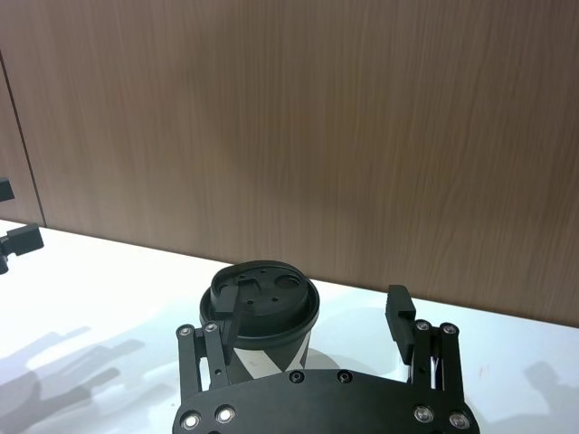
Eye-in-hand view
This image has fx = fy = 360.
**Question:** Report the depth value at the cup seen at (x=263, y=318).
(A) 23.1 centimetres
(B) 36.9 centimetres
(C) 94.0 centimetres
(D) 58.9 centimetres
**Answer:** (A) 23.1 centimetres

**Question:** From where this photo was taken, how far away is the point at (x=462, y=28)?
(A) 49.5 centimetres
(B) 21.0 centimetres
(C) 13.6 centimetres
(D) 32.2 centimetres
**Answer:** (D) 32.2 centimetres

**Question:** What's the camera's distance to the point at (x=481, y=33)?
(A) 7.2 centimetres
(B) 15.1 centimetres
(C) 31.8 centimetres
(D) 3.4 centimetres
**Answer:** (C) 31.8 centimetres

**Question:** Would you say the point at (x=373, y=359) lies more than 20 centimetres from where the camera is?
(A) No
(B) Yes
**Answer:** (B) Yes

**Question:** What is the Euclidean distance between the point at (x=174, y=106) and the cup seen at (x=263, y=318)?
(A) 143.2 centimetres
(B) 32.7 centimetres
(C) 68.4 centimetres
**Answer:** (B) 32.7 centimetres

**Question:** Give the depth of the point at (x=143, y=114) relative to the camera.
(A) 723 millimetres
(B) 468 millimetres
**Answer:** (B) 468 millimetres

